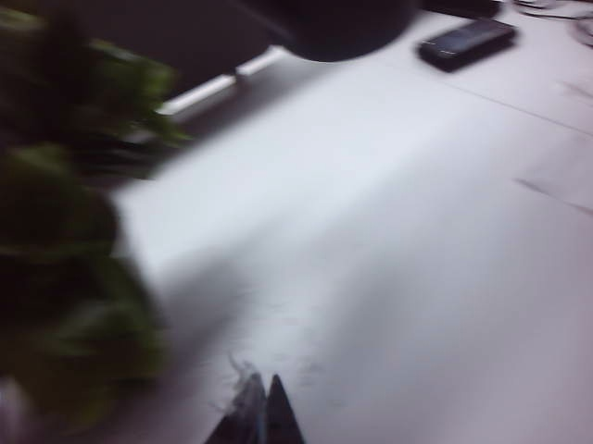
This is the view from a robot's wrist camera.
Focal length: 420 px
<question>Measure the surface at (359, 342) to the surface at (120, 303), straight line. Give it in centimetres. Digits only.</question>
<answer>24.4</answer>
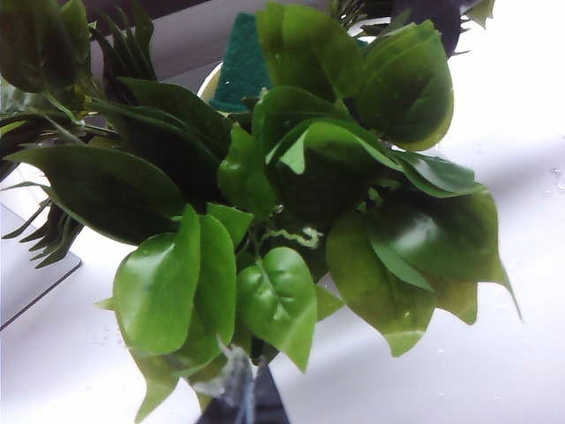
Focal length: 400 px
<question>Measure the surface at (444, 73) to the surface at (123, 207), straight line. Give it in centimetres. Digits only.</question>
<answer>14.8</answer>
